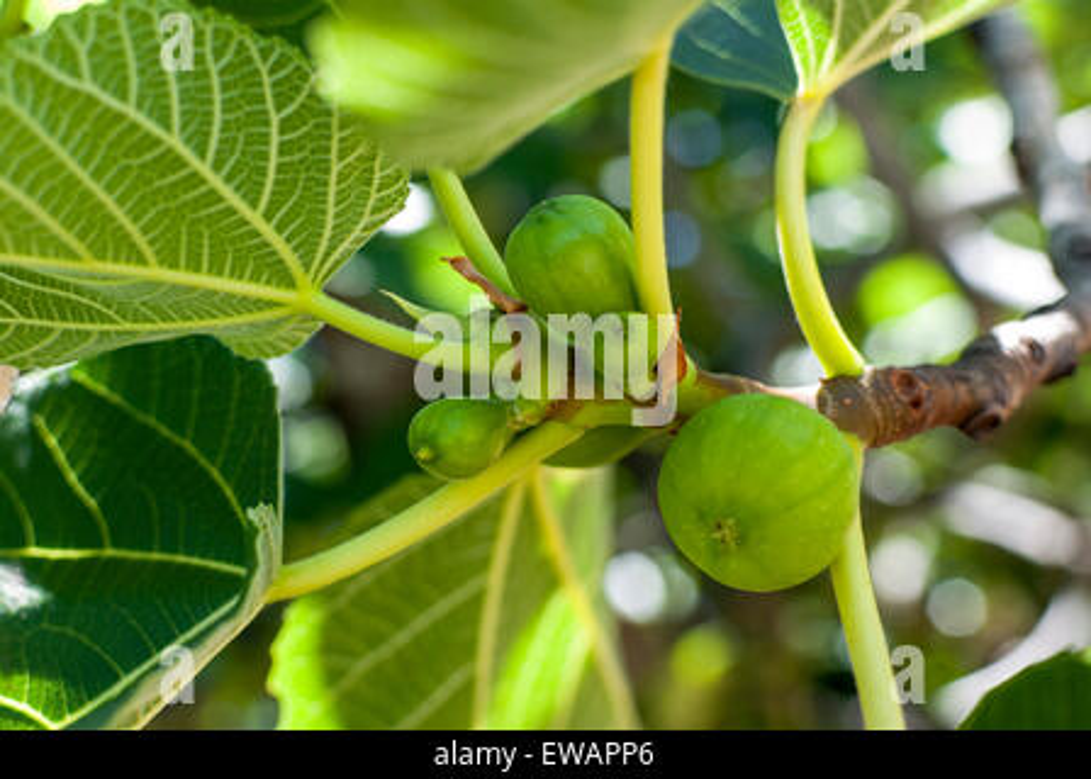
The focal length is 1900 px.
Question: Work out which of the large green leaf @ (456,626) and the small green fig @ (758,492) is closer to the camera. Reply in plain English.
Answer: The small green fig, by the look of it.

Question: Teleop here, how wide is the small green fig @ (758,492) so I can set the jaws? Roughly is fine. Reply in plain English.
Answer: I'd say 33 mm.

